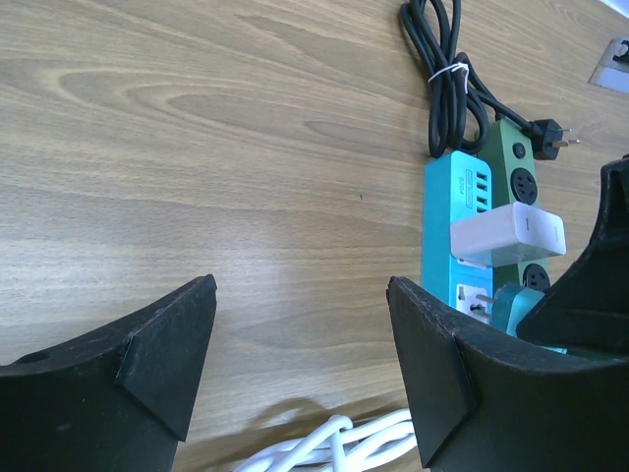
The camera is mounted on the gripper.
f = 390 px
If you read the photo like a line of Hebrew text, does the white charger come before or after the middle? before
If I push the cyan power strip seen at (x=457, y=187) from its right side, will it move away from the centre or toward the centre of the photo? toward the centre
